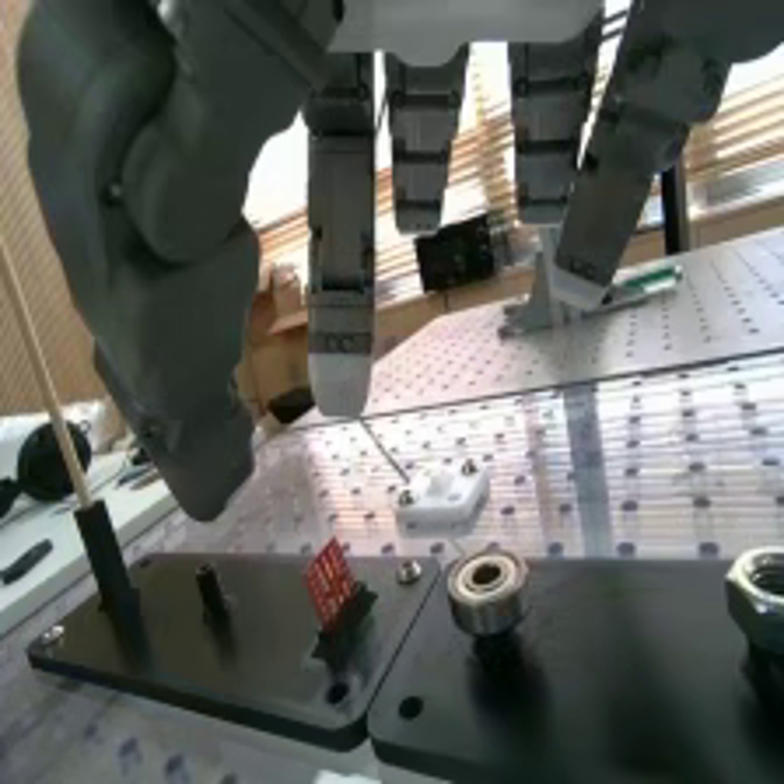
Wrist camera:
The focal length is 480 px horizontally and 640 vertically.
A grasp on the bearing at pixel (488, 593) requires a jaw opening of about 20 mm.
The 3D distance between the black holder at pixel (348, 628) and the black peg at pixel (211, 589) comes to 72 mm.
